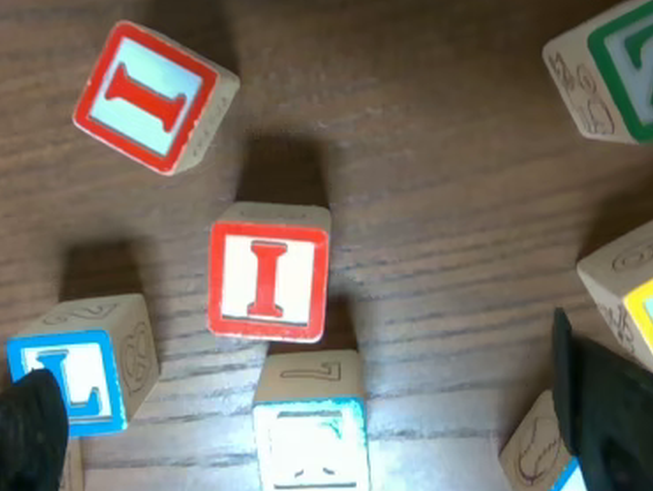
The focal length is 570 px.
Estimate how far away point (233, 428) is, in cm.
18.6
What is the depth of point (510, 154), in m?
0.167
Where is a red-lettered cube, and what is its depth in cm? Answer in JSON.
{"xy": [270, 239], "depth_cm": 14.4}
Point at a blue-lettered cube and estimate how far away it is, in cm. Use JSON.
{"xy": [309, 414], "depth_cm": 15.0}
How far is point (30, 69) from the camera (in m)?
0.174
